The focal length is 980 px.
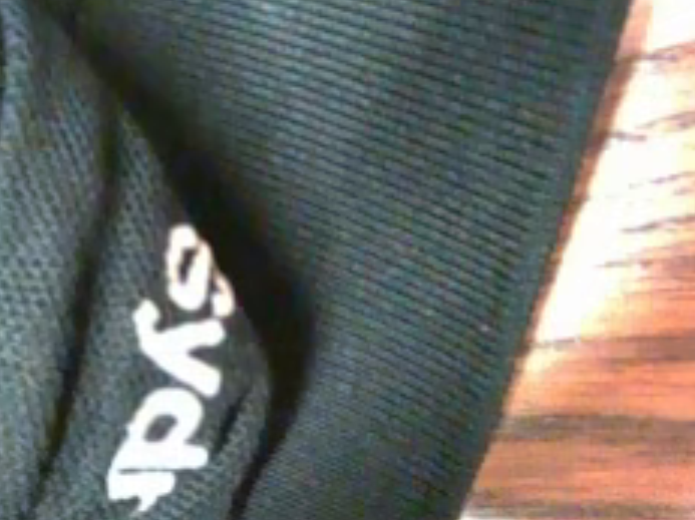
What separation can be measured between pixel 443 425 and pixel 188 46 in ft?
0.148

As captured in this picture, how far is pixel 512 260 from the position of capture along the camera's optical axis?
97 mm

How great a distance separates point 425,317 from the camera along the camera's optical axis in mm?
97

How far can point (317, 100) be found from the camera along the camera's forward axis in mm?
93

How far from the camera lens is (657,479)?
0.103m

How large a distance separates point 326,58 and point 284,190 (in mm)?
13

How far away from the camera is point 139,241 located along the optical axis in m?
0.079

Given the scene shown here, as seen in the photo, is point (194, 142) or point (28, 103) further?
point (194, 142)

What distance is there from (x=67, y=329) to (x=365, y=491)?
4.0 cm

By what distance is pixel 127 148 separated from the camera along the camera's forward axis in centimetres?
7.8

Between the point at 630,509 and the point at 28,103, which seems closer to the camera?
the point at 28,103

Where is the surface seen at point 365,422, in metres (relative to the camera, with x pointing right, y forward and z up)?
(0.001, 0.099, -0.016)

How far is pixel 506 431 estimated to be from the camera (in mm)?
105

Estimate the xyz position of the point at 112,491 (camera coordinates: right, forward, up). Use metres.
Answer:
(-0.021, 0.084, -0.021)

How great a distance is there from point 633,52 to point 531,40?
10 mm

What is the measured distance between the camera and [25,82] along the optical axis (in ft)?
0.236

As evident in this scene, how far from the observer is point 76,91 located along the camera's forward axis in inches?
2.96

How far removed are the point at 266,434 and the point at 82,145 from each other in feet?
0.122

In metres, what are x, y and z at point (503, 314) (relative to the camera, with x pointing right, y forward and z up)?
(0.014, 0.098, -0.005)

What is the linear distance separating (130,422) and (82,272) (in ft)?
0.049

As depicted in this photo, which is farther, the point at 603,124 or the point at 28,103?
the point at 603,124
